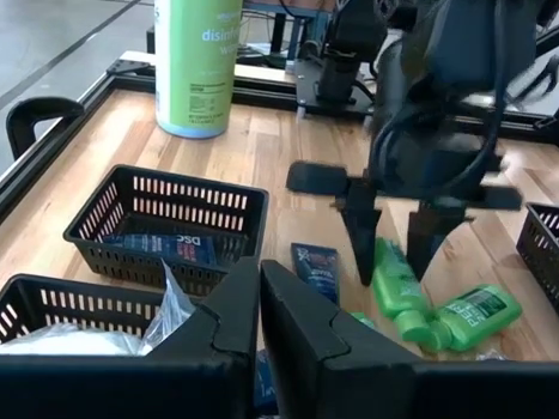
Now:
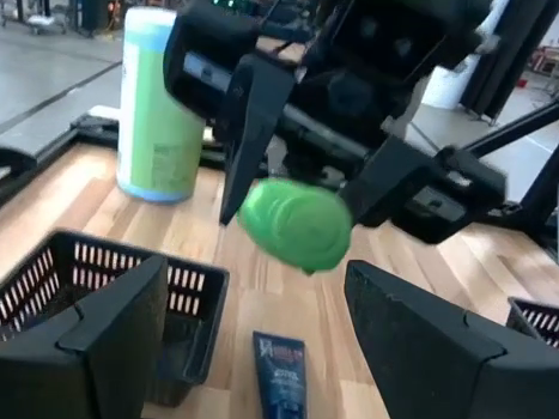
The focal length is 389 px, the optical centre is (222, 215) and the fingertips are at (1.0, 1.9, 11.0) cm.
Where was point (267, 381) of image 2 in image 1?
[305, 277]
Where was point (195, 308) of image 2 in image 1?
[240, 225]
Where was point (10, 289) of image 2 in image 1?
[88, 214]
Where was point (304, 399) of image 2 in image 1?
[337, 289]
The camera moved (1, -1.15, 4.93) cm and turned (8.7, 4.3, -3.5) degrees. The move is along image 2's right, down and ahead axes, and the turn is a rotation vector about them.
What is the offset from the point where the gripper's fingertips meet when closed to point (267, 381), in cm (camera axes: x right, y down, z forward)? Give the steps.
Same point in image 1: (305, 277)
Lens distortion: small
Without the rotation = (305, 277) rotated by (-8.7, -4.3, 3.5) degrees = (272, 343)
Parallax in y = 343 − 381 = -38 px
Pixels from centre = 343 − 215 = 128 px
Depth = (focal length × move down − pixels from centre × move ahead) ÷ parallax = (389 × (-1.15) − 128 × 4.93) ÷ (-38) = (-447.35 − 631.04) ÷ (-38) = -1078.39 ÷ (-38) = 28.4 cm
Right of the camera = (x − centre x) × depth ÷ focal length = (267 − 222) × 28.4 ÷ 389 = 3.3 cm
Down from the camera = (y − centre y) × depth ÷ focal length = (381 − 215) × 28.4 ÷ 389 = 12.1 cm
From the fingertips = (right, down, depth) − fingertips = (3.3, 12.1, 28.4) − (1.0, 1.9, 11.0) = (2.3, 10.2, 17.4) cm
If I closed now, would that point be between the fingertips? no
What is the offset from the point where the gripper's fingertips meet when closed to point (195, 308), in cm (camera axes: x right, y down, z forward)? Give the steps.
Same point in image 1: (240, 225)
Lens distortion: small
Without the rotation = (240, 225) rotated by (-8.7, -4.3, 3.5) degrees = (208, 285)
Parallax in y = 285 − 308 = -23 px
Pixels from centre = 285 − 215 = 70 px
Depth = (focal length × move down − pixels from centre × move ahead) ÷ parallax = (389 × (-1.15) − 70 × 4.93) ÷ (-23) = (-447.35 − 345.1) ÷ (-23) = -792.45 ÷ (-23) = 34.5 cm
Right of the camera = (x − centre x) × depth ÷ focal length = (195 − 222) × 34.5 ÷ 389 = -2.4 cm
Down from the camera = (y − centre y) × depth ÷ focal length = (308 − 215) × 34.5 ÷ 389 = 8.2 cm
From the fingertips = (right, down, depth) − fingertips = (-2.4, 8.2, 34.5) − (1.0, 1.9, 11.0) = (-3.4, 6.3, 23.5) cm
If I closed now, would that point be between the fingertips? no
